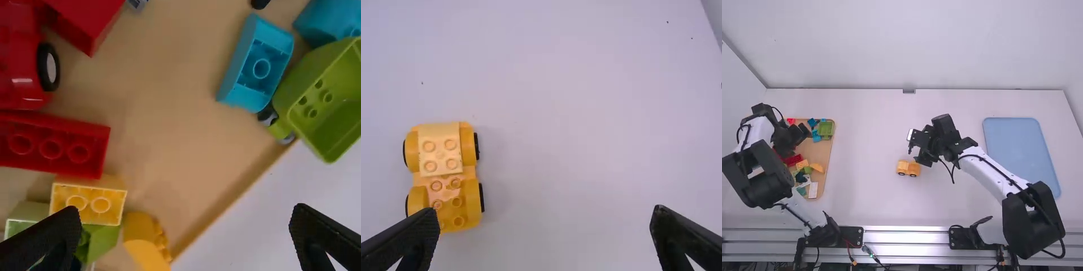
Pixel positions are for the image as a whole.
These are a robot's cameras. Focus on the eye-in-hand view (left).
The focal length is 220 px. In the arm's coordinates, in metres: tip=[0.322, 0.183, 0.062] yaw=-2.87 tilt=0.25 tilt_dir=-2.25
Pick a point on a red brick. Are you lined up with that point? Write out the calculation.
Red brick: at (51, 146)
Going straight down, the gripper lands at: (162, 147)
Offset right in the image ≈ -0.074 m
Offset up in the image ≈ 0.014 m
Image right, in the arm's axes = (cos(yaw), sin(yaw)) = (cos(-2.87), sin(-2.87)) = (-0.963, -0.268)
Image up, in the arm's axes = (-sin(yaw), cos(yaw)) = (0.268, -0.963)
Move = offset right * image right + offset up * image up = -0.074 * (-0.963, -0.268) + 0.014 * (0.268, -0.963) = (0.075, 0.006) m
Target = tip + move = (0.322, 0.183) + (0.075, 0.006) = (0.397, 0.189) m
Length of the move = sqrt(0.075^2 + 0.006^2) = 0.075 m
Lined up (within 0.02 m)? 0.075 >= 0.02, so no
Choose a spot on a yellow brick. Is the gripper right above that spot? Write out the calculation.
Yellow brick: at (87, 200)
Going straight down, the gripper lands at: (162, 147)
Offset right in the image ≈ -0.058 m
Offset up in the image ≈ -0.030 m
Image right, in the arm's axes = (cos(yaw), sin(yaw)) = (cos(-2.87), sin(-2.87)) = (-0.963, -0.268)
Image up, in the arm's axes = (-sin(yaw), cos(yaw)) = (0.268, -0.963)
Move = offset right * image right + offset up * image up = -0.058 * (-0.963, -0.268) + (-0.030) * (0.268, -0.963) = (0.048, 0.044) m
Target = tip + move = (0.322, 0.183) + (0.048, 0.044) = (0.370, 0.227) m
Length of the move = sqrt(0.048^2 + 0.044^2) = 0.065 m
Lined up (within 0.02 m)? 0.065 >= 0.02, so no
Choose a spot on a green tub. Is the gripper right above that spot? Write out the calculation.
Green tub: at (333, 101)
Going straight down, the gripper lands at: (162, 147)
Offset right in the image ≈ 0.131 m
Offset up in the image ≈ 0.036 m
Image right, in the arm's axes = (cos(yaw), sin(yaw)) = (cos(-2.87), sin(-2.87)) = (-0.963, -0.268)
Image up, in the arm's axes = (-sin(yaw), cos(yaw)) = (0.268, -0.963)
Move = offset right * image right + offset up * image up = 0.131 * (-0.963, -0.268) + 0.036 * (0.268, -0.963) = (-0.117, -0.070) m
Target = tip + move = (0.322, 0.183) + (-0.117, -0.070) = (0.205, 0.113) m
Length of the move = sqrt((-0.117)^2 + (-0.070)^2) = 0.136 m
Lined up (within 0.02 m)? 0.136 >= 0.02, so no
